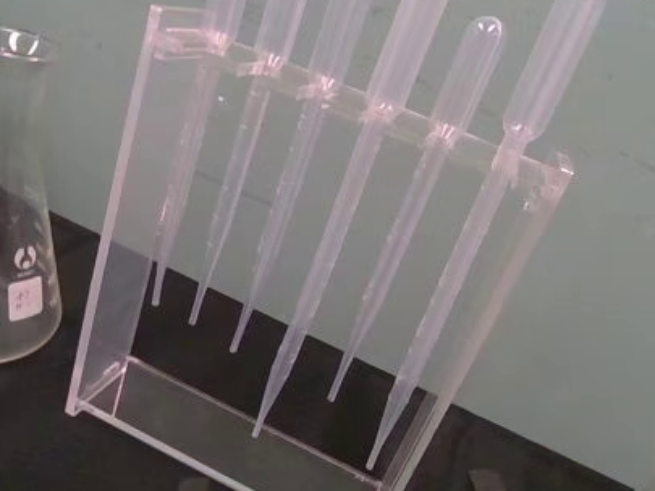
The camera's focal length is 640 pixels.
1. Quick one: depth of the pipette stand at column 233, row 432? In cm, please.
31.7 cm
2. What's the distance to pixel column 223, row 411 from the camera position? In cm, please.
32.8 cm
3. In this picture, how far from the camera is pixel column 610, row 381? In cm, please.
63.7 cm
